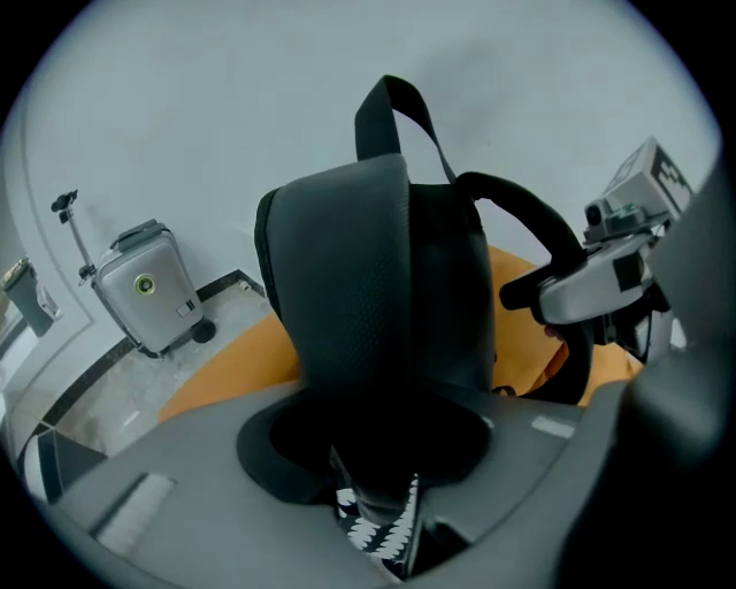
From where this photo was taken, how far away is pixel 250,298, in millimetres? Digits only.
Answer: 983
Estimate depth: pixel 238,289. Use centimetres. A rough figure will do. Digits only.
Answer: 100
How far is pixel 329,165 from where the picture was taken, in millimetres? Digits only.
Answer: 529
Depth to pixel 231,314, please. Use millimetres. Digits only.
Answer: 863
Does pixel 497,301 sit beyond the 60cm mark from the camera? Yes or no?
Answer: no
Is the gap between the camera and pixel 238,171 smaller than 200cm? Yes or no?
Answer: yes
